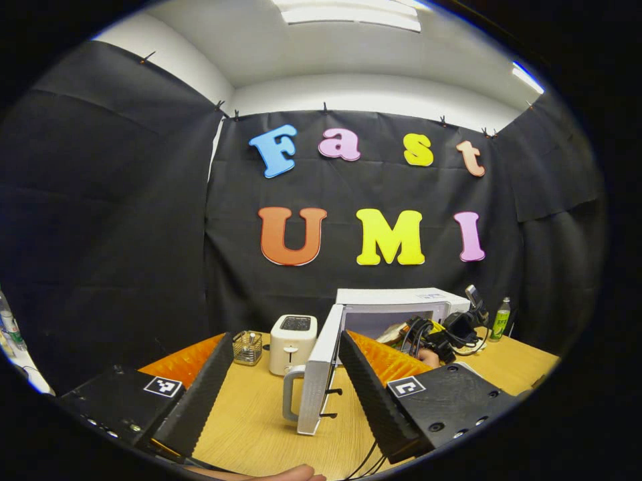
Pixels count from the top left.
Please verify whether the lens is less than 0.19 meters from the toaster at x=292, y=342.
no

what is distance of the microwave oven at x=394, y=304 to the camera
About 0.528 meters.

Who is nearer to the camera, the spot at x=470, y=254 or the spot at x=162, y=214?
The closer one is the spot at x=162, y=214.

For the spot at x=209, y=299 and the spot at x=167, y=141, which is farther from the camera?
The spot at x=209, y=299.

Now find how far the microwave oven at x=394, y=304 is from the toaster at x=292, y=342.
About 0.287 meters apart.

